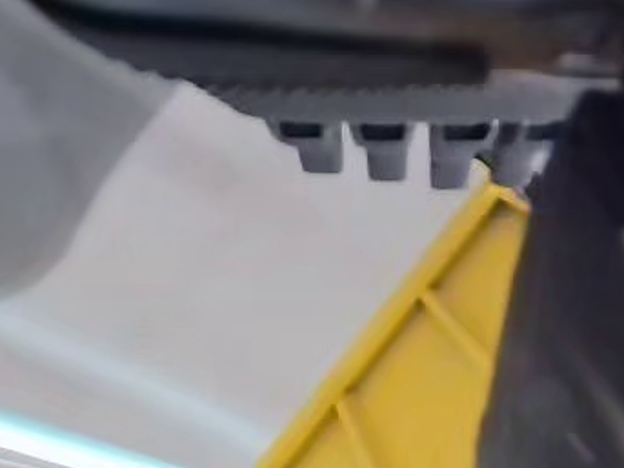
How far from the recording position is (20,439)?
3.108ft

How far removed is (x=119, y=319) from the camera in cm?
90.3

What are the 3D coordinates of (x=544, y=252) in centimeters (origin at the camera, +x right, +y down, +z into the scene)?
(2.3, 0.2, 5.2)

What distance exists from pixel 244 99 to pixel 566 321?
4.6 cm

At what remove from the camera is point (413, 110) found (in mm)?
65

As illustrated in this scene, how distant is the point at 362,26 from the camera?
51 mm

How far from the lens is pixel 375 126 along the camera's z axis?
94 mm

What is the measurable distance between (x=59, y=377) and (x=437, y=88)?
3.247 feet

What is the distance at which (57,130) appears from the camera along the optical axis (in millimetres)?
862

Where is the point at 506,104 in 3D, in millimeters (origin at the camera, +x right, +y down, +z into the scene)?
(21, -14, 58)

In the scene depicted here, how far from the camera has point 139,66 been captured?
0.065 metres

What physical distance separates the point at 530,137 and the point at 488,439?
63 millimetres

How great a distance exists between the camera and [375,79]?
0.187 ft

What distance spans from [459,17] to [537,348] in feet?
0.107

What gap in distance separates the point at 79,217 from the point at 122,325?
0.175 metres

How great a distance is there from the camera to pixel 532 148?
107 mm

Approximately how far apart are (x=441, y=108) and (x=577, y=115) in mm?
16

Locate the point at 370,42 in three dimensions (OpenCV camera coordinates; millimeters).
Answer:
(6, -18, 53)
